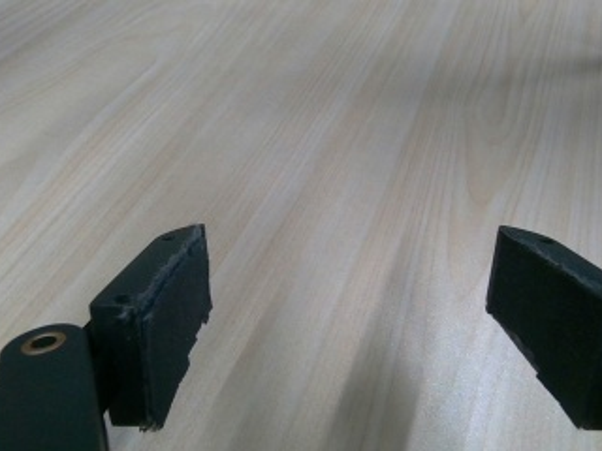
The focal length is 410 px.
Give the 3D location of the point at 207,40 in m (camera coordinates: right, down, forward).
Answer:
(-0.047, -0.095, 0.210)

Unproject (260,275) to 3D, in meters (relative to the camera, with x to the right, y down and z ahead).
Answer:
(-0.014, 0.017, 0.141)

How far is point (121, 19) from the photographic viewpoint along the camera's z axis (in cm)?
21.4

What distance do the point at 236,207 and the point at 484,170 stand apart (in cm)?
10.6

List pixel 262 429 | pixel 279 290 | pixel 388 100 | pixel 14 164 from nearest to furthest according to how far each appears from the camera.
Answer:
1. pixel 262 429
2. pixel 279 290
3. pixel 14 164
4. pixel 388 100

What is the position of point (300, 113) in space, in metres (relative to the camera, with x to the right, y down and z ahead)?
(0.000, -0.051, 0.185)

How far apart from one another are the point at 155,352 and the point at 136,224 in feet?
0.292

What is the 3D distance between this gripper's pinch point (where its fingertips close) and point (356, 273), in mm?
32

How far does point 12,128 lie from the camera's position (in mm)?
169

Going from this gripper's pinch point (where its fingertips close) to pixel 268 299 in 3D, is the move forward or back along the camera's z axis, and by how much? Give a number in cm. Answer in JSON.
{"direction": "forward", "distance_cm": 2.3}

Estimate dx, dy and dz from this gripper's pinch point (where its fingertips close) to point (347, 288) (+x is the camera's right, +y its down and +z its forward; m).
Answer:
(0.003, 0.014, 0.027)

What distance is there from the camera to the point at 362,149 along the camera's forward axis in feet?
0.575

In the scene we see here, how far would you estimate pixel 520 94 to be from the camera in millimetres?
202

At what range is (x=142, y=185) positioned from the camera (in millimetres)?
159

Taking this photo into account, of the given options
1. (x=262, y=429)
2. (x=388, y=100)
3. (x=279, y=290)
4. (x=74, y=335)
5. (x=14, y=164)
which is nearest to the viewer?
(x=74, y=335)

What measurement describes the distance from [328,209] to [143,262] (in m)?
0.089

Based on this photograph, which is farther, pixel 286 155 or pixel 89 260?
pixel 286 155

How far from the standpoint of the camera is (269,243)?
0.148 metres

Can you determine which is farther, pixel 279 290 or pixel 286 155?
pixel 286 155

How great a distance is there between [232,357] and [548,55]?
23.1cm

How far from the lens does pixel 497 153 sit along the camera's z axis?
17.9 cm

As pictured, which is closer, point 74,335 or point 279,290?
point 74,335

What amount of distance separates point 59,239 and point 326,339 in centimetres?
9.8

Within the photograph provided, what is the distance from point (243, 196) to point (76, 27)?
137mm

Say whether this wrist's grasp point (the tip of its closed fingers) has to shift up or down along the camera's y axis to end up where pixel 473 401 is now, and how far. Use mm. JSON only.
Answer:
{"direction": "down", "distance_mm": 46}

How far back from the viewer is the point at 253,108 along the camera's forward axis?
0.607ft

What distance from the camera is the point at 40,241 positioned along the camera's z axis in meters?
0.143
